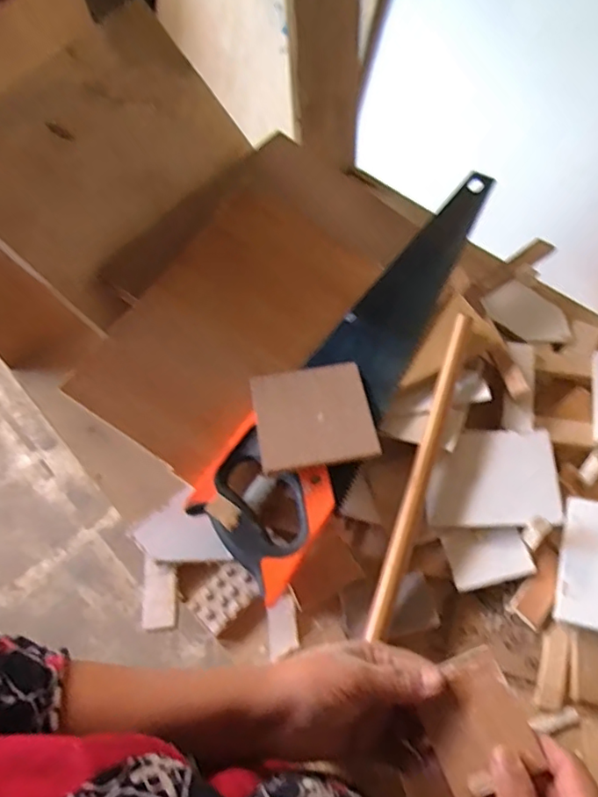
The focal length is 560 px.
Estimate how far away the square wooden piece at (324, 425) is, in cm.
50.2
